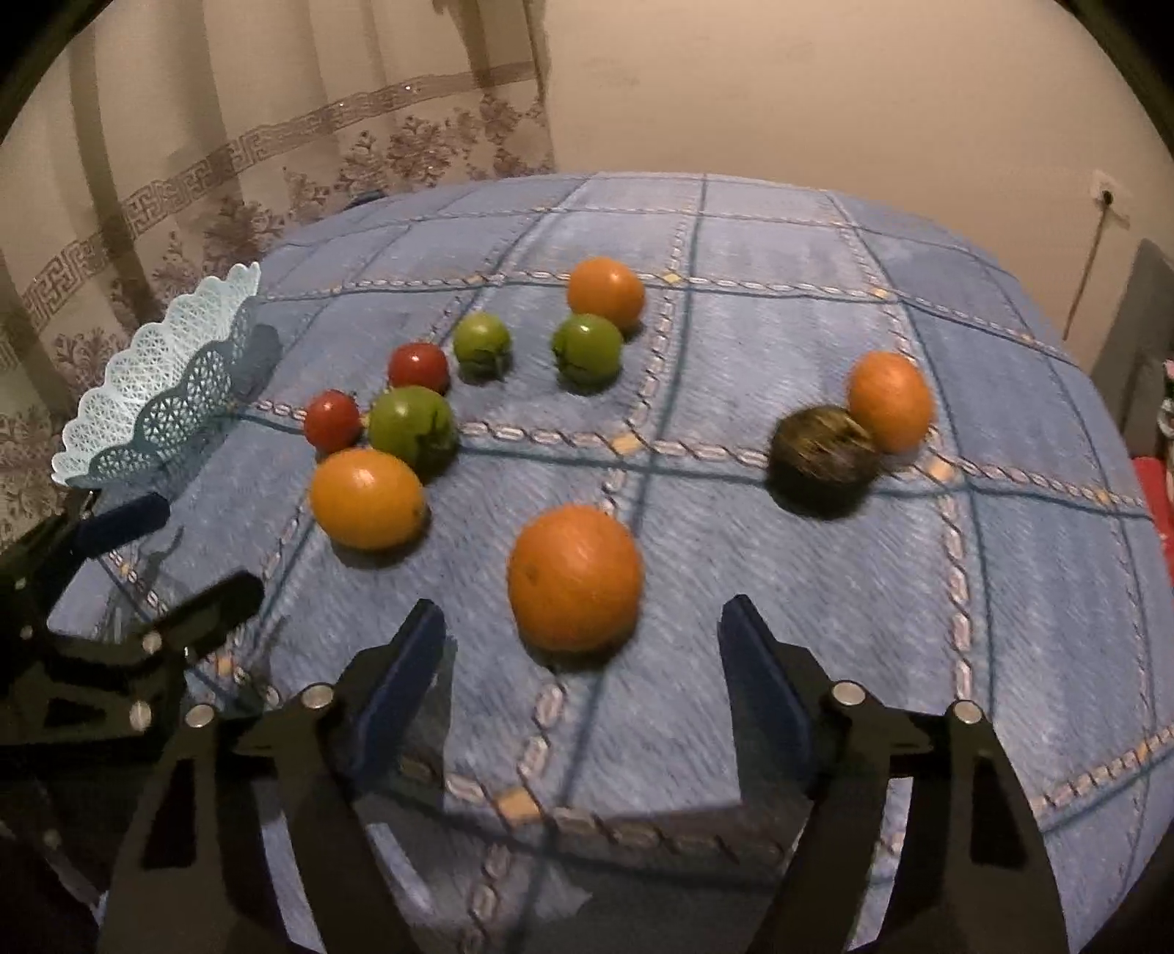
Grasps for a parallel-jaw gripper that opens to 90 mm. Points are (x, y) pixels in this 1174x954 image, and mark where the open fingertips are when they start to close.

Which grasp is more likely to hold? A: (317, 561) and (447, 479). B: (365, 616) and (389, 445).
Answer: A

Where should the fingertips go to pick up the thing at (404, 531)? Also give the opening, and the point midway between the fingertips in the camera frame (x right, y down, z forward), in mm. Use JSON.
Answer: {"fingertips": [[299, 530], [470, 509]], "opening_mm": 75, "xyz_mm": [-75, 13, 151]}

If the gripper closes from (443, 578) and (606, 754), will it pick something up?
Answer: No

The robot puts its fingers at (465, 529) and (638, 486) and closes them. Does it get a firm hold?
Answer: No

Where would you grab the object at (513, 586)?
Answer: [[483, 625], [674, 564]]

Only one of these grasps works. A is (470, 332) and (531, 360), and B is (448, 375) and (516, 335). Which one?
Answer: A

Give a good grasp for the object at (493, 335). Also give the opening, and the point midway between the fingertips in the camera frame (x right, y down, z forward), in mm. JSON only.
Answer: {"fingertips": [[446, 335], [515, 392]], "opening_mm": 69, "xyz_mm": [-50, -59, 203]}

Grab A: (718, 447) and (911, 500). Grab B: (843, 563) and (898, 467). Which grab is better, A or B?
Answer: A

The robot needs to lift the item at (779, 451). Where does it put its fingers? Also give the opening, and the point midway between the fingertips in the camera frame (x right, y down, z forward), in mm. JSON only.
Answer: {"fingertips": [[743, 422], [893, 518]], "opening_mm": 66, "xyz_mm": [82, -6, 143]}

